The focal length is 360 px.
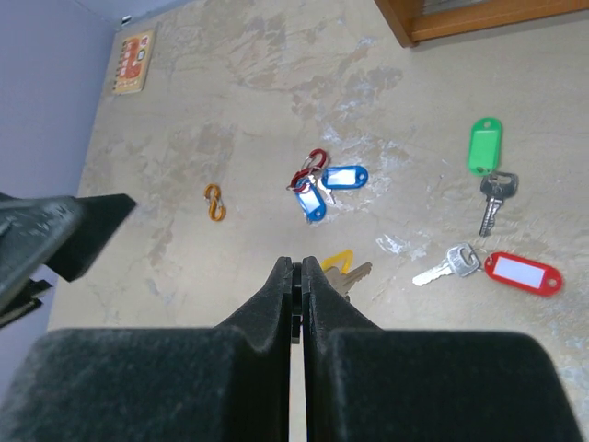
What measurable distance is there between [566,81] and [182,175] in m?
0.43

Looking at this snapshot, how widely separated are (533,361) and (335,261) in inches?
12.24

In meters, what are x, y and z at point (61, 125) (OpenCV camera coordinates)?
(-0.453, -0.189, 0.675)

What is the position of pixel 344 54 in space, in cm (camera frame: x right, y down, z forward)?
(4.7, -18.1, 38.1)

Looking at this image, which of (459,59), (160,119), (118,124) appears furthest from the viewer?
(118,124)

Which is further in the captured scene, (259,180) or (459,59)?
(259,180)

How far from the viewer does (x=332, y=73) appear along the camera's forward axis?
386 mm

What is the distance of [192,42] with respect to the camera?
544mm

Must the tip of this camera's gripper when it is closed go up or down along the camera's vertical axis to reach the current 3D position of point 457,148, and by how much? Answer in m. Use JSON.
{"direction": "up", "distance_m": 0.080}

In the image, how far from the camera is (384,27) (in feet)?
1.18

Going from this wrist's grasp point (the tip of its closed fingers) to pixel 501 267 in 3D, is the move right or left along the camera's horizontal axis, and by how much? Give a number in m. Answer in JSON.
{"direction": "right", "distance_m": 0.148}

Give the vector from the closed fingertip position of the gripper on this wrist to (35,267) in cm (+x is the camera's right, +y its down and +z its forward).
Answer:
(-13.3, 0.5, 3.1)

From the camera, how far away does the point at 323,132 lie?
379 mm

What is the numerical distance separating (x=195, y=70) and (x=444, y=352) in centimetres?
57.4

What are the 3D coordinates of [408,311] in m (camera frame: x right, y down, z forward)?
(0.089, 0.071, 0.299)

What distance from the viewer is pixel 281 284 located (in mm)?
109

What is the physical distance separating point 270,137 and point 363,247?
17.8 cm

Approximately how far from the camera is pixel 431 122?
12.44 inches

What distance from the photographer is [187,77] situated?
1.759 feet

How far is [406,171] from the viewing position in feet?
1.05

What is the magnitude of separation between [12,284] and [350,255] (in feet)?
0.81

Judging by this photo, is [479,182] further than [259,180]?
No

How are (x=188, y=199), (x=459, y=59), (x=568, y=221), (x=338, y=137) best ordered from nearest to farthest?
1. (x=568, y=221)
2. (x=459, y=59)
3. (x=338, y=137)
4. (x=188, y=199)

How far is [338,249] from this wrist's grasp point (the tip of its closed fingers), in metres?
0.20

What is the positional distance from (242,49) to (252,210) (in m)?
0.23

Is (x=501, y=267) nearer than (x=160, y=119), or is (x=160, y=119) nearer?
(x=501, y=267)

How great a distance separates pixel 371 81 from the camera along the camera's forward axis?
0.36 m
